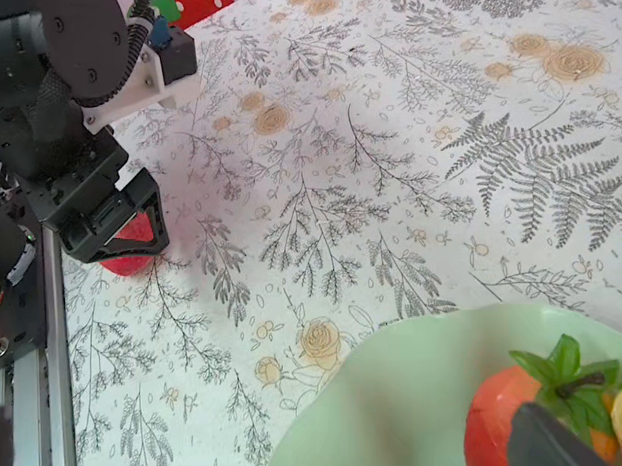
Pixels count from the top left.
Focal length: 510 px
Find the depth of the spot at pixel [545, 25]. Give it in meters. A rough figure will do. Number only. 0.47
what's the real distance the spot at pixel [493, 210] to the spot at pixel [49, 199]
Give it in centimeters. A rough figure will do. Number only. 30
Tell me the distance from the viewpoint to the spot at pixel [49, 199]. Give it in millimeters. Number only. 293
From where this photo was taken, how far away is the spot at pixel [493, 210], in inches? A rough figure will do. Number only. 15
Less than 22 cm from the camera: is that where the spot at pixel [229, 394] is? Nope
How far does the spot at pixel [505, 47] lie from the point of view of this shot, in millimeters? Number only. 466
